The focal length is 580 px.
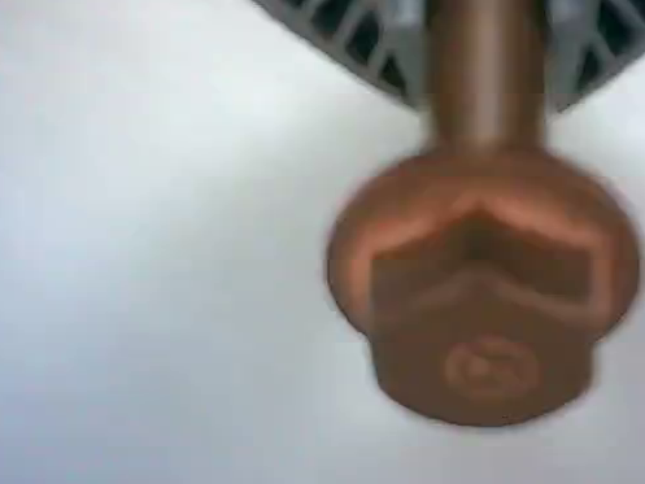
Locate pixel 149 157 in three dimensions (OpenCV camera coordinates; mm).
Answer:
(-43, -21, 146)

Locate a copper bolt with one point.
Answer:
[482,283]

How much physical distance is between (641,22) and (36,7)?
0.385ft

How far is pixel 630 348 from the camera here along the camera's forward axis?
0.500 ft

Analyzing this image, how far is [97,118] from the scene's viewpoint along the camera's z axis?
14.2cm

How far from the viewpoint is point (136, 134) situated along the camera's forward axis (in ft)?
0.468

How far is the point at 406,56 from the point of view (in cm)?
8.1

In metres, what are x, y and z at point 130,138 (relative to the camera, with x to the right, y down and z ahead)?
(-0.047, -0.025, 0.144)

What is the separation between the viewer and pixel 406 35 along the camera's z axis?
7.8cm

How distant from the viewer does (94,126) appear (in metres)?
0.144

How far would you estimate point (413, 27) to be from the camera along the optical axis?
0.251ft

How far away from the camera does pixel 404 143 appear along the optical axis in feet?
0.422
